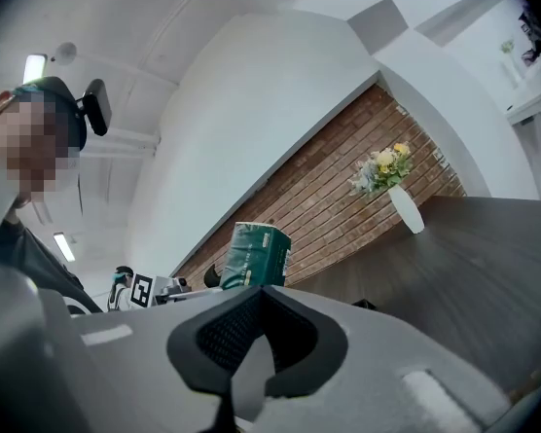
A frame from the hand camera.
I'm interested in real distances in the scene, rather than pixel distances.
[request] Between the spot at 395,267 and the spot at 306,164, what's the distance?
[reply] Just about 68.3 cm.
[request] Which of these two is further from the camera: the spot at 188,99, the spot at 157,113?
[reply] The spot at 157,113, it's more distant.
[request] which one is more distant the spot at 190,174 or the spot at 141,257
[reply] The spot at 141,257, it's more distant.
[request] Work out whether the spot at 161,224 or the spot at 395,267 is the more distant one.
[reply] I'd go with the spot at 161,224.
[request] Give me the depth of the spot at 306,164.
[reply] Roughly 84.4 cm.
